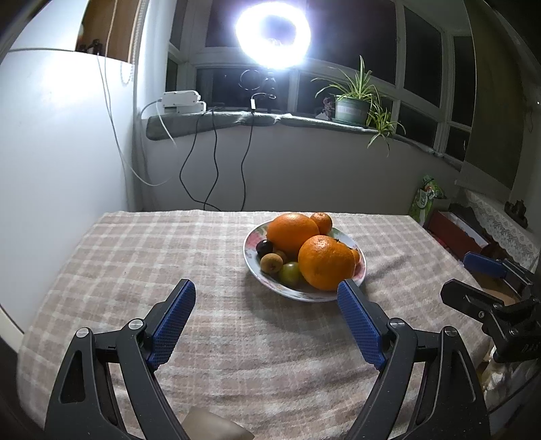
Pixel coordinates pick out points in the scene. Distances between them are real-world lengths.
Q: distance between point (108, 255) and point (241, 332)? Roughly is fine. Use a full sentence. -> Measured in 3D, the distance from point (108, 255) to point (241, 332) is 26 cm.
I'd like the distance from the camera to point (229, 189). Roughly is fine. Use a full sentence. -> Along the camera's viewing axis, point (229, 189) is 69 cm out.
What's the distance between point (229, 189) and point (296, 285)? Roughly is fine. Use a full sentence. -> The straight-line distance between point (229, 189) and point (296, 285) is 50 cm.
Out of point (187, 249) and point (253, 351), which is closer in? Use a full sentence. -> Between point (187, 249) and point (253, 351), the one closer to the camera is point (253, 351).
